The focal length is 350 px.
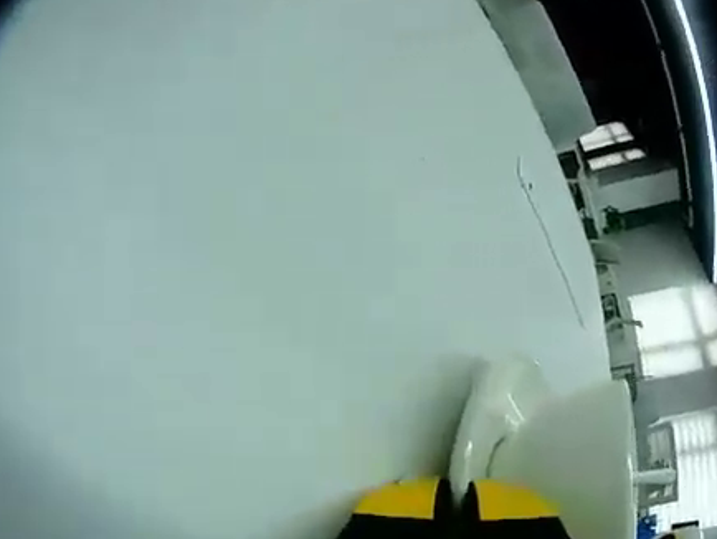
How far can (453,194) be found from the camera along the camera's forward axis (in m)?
0.188

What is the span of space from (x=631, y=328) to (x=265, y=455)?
215.10 inches

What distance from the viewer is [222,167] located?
8.6 centimetres

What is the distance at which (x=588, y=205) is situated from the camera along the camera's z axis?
330.8 cm

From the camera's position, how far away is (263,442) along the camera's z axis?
0.073 metres

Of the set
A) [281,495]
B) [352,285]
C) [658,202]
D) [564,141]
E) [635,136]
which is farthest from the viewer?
[658,202]

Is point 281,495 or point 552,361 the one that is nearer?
point 281,495

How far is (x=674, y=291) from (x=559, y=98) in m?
5.156

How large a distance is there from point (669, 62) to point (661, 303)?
12.062ft

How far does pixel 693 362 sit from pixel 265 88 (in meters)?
5.384

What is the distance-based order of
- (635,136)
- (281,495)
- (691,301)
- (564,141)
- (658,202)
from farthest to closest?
(658,202)
(635,136)
(691,301)
(564,141)
(281,495)

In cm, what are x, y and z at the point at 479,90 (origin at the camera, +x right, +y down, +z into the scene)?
(11.3, -19.4, 31.9)

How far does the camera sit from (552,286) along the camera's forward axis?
331 mm

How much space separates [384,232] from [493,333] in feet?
0.313

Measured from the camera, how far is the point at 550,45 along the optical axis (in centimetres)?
71.1

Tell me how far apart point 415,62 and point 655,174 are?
6243mm

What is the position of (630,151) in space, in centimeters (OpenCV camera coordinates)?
(423.7, -219.3, 424.4)

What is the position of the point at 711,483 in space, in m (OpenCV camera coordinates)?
(3.896, 2.377, 1.817)

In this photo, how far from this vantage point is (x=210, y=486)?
0.059 m

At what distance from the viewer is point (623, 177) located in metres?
4.474

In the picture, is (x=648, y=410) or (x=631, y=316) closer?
(x=648, y=410)

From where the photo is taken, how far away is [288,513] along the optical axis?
2.71 inches

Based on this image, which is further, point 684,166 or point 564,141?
point 684,166
